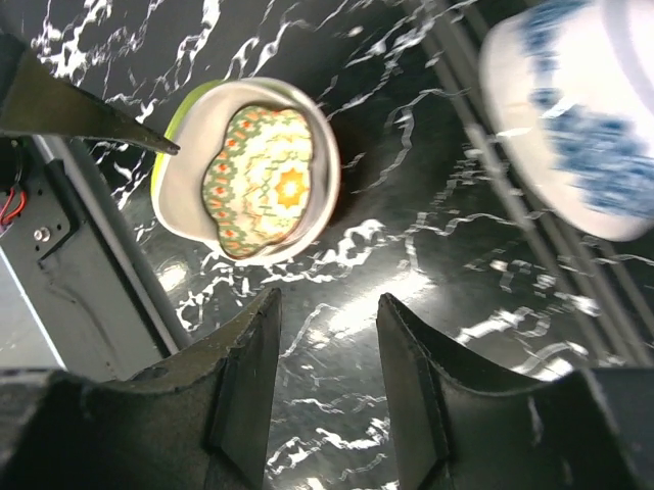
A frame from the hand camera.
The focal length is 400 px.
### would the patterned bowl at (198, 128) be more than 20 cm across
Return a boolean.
false

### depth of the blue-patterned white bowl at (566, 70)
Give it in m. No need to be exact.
Its depth is about 0.14 m.

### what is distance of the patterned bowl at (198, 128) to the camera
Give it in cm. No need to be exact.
24 cm.

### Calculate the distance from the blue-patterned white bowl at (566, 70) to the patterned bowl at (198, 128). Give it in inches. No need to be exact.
I'd say 8 in.

